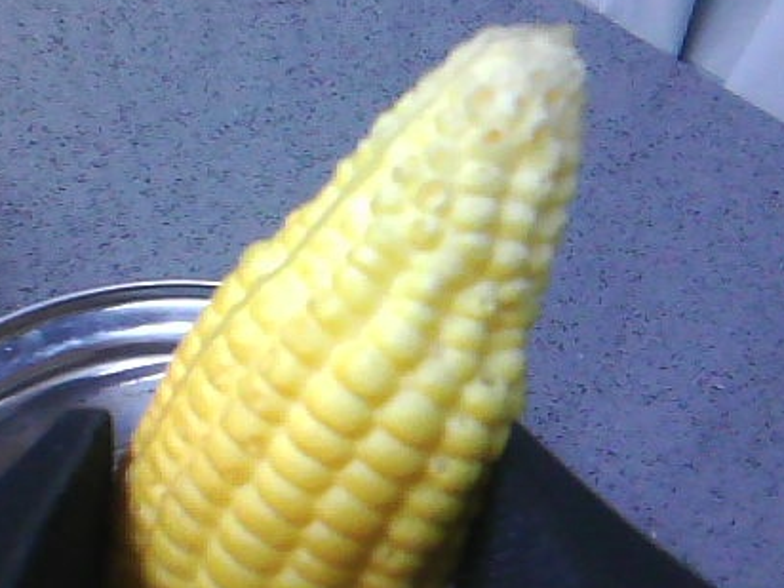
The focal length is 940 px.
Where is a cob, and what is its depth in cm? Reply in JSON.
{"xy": [339, 398], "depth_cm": 9.3}
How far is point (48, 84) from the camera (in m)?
0.553
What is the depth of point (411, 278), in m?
0.093
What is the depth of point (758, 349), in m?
0.442
